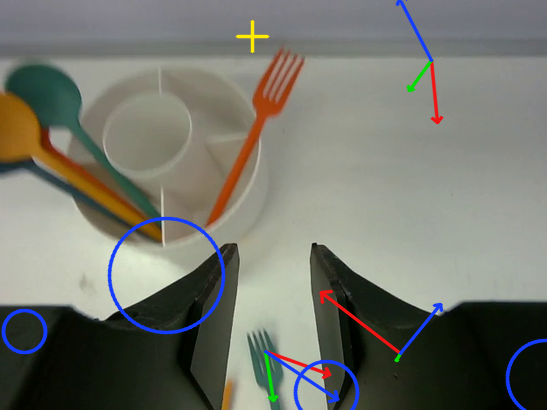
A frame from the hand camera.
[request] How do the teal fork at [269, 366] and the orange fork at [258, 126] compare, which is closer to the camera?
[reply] Looks like the orange fork.
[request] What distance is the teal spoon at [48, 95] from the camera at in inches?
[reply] The teal spoon at [48, 95] sits about 9.0 in away.
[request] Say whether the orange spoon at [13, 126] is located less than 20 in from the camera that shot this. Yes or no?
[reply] Yes
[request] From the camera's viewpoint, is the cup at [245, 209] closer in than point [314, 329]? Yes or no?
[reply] Yes
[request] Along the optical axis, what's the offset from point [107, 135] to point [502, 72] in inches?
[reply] It's 4.7 in farther away.
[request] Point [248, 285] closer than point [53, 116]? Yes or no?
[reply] No
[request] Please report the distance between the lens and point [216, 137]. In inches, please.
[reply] 10.0 in, roughly.
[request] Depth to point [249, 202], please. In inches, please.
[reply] Around 10.0 in.
